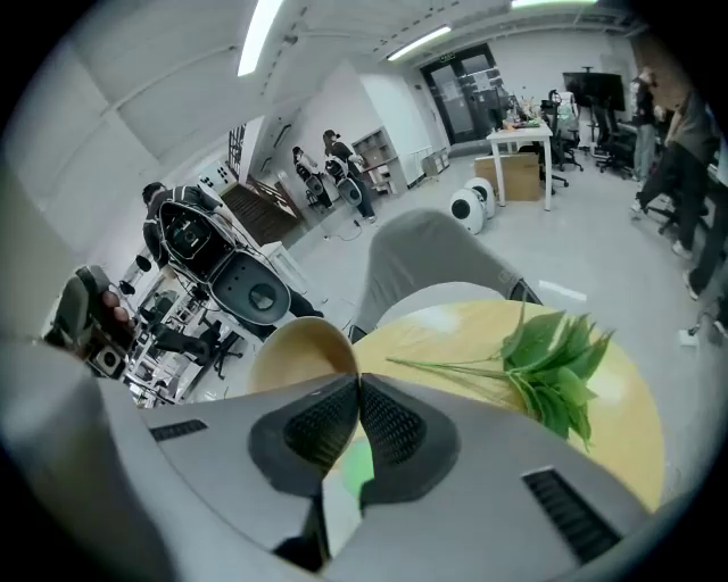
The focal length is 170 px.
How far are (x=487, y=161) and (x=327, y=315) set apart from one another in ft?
7.761

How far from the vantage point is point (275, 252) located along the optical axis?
1353mm

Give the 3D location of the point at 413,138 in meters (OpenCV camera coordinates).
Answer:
(1.078, -3.148, 2.825)

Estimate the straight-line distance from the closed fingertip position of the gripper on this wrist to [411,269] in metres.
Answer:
0.492

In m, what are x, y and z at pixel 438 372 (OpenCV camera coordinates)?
(0.113, 0.124, 0.227)

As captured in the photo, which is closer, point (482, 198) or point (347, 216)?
point (482, 198)

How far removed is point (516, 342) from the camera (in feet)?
0.515

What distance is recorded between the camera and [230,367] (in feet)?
5.657

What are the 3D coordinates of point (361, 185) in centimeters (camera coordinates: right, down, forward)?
(-1.1, -169.7, 258.5)

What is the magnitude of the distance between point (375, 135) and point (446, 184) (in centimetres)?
159.4

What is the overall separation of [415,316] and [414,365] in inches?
3.72

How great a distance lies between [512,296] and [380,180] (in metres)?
3.530

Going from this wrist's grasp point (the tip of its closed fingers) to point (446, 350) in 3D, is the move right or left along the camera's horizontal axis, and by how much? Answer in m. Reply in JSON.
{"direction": "right", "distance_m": 0.137}

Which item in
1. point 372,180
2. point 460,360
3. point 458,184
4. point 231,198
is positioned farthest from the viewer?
point 231,198

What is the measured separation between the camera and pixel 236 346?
79.02 inches

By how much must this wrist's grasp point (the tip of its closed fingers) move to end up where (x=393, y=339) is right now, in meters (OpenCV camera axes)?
(0.064, 0.040, 0.198)

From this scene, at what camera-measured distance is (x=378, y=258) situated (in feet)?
1.770

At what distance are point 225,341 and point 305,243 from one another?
2.137 m

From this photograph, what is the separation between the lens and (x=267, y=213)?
501.0 cm

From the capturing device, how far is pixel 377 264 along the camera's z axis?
546mm

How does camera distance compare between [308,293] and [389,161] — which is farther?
[389,161]

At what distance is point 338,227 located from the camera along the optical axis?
337.8 cm

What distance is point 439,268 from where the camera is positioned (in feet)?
1.727

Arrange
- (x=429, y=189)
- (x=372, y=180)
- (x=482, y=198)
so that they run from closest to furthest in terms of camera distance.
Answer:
1. (x=482, y=198)
2. (x=429, y=189)
3. (x=372, y=180)

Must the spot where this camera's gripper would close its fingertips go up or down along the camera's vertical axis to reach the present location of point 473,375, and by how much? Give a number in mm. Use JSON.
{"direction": "down", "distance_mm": 67}

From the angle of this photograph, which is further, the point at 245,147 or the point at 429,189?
the point at 245,147

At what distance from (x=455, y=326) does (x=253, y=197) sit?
7657 mm
